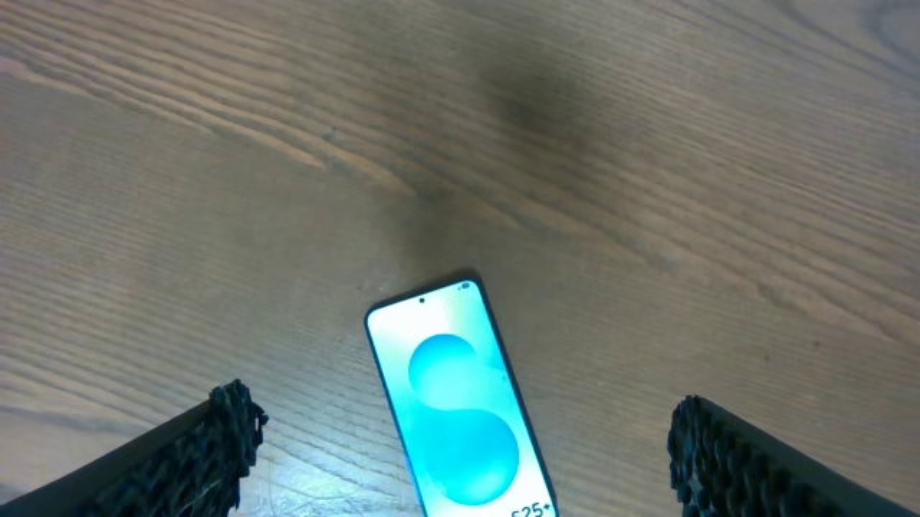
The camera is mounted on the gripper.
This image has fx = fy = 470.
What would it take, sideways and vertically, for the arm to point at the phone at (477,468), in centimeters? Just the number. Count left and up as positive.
-0.9, -15.9
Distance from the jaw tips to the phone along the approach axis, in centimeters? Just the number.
12.1
